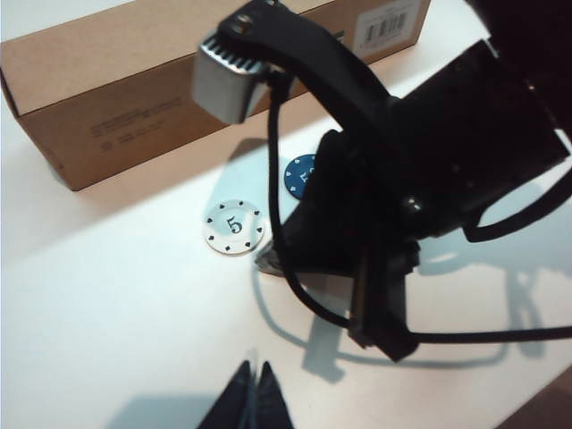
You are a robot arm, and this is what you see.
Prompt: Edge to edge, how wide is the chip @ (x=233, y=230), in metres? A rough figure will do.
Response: Just about 0.04 metres.

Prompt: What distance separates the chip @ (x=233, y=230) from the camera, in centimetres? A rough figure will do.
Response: 25 centimetres, roughly.

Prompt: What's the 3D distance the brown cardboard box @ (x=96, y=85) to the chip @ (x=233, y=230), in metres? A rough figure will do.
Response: About 0.11 metres apart.

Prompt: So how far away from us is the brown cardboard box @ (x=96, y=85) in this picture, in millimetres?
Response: 217 millimetres or so.

